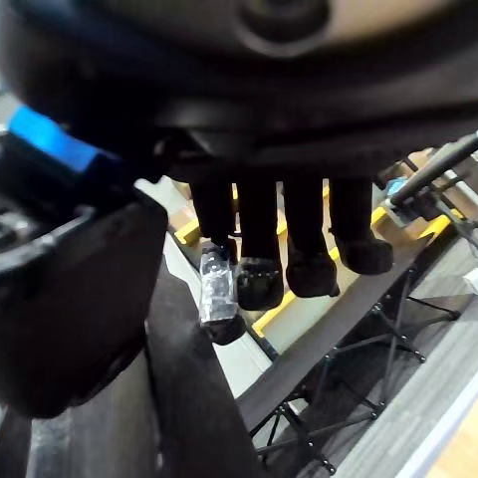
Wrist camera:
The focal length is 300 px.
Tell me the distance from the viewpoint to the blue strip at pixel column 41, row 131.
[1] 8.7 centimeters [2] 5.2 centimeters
[2]

